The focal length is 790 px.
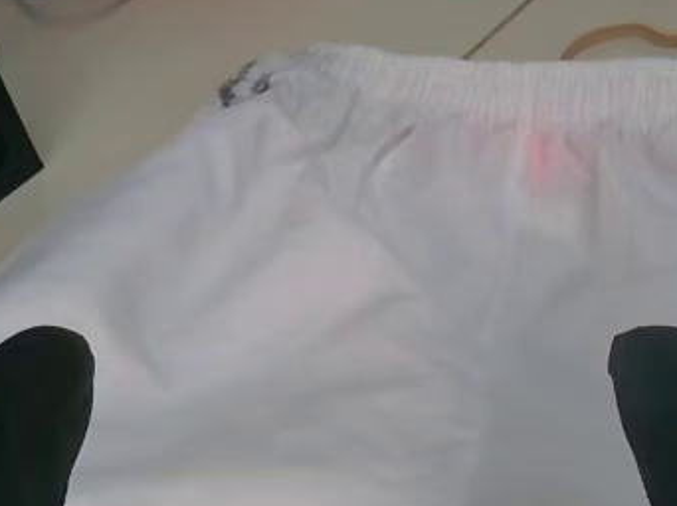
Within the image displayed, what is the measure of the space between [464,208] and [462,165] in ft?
0.083

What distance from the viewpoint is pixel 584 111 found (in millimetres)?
353

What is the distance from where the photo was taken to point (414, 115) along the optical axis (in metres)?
0.364

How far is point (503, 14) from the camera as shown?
1.520ft

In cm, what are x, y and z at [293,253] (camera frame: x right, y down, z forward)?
(-1.9, 0.1, 31.8)

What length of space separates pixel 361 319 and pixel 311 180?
7.9 cm

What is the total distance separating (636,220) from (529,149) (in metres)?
0.056

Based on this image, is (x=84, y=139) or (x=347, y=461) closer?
(x=347, y=461)

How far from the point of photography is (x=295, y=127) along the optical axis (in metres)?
0.361

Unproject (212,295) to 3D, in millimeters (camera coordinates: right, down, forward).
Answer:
(-50, 17, 305)

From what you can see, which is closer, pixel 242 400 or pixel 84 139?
pixel 242 400

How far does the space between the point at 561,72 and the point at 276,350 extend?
0.185m

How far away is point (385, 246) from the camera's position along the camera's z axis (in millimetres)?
316

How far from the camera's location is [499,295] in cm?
29.3

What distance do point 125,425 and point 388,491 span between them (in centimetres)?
9.4

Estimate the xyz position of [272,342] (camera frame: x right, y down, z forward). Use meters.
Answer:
(-0.025, 0.033, 0.286)

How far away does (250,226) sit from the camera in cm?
32.9

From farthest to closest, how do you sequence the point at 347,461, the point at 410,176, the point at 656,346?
the point at 410,176
the point at 347,461
the point at 656,346

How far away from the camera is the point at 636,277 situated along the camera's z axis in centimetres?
29.4

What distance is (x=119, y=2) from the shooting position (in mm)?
526

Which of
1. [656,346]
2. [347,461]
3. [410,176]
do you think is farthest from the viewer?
[410,176]
